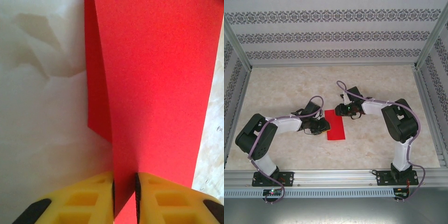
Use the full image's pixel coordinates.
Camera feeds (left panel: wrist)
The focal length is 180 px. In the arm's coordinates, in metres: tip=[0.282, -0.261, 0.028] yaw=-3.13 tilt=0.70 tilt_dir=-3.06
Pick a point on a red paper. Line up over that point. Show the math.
Red paper: at (159, 89)
Where the gripper would land: (127, 180)
Gap right in the image ~ 0.031 m
Gap up in the image ~ 0.041 m
Image right, in the arm's axes = (cos(yaw), sin(yaw)) = (cos(-3.13), sin(-3.13)) = (-1.000, -0.012)
Image up, in the arm's axes = (-sin(yaw), cos(yaw)) = (0.012, -1.000)
Move = gap right * image right + gap up * image up = 0.031 * (-1.000, -0.012) + 0.041 * (0.012, -1.000) = (-0.031, -0.041) m
Target = tip + move = (0.282, -0.261) + (-0.031, -0.041) = (0.251, -0.302) m
Length of the move = sqrt((-0.031)**2 + (-0.041)**2) = 0.051 m
Already lined up (within 0.02 m)? 0.051 >= 0.02, so no
